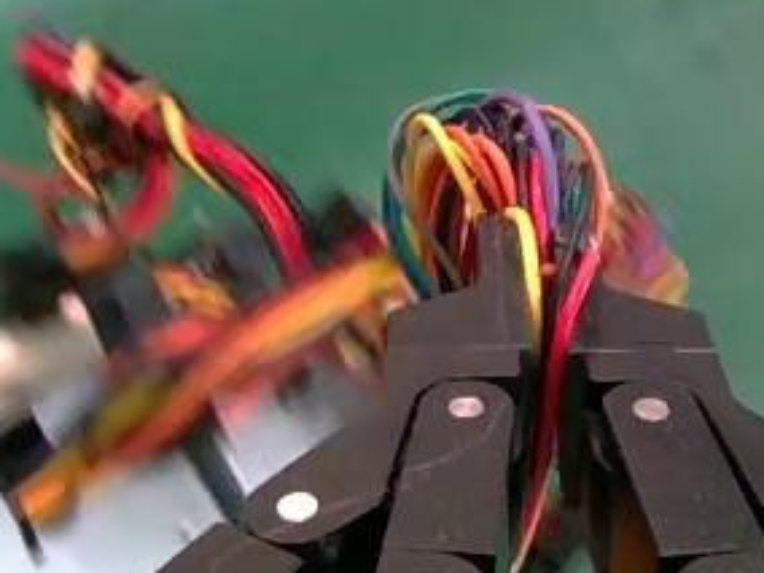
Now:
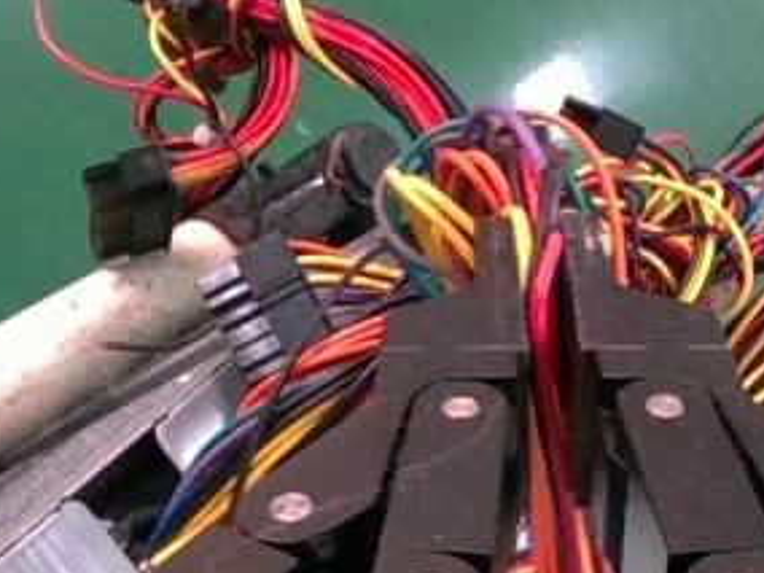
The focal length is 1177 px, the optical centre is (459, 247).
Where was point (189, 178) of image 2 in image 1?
[81, 261]
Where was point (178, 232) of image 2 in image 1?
[67, 305]
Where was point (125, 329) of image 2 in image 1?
[18, 383]
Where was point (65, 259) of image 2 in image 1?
out of view
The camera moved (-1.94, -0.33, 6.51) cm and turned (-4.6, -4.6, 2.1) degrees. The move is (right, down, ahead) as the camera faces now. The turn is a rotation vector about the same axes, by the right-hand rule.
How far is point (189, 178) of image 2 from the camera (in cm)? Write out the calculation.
Same point in image 1: (81, 261)
Lens distortion: small
Corrected for the turn = (81, 261) rotated by (4.6, 4.6, -2.1) degrees = (181, 179)
Parallax in x = 181 - 189 = -8 px, too small to triangulate
Estimated depth ~ 28.1 cm
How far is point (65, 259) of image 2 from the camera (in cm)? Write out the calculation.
Same point in image 1: out of view, so can't triangulate
Estimated depth ~ 132.8 cm
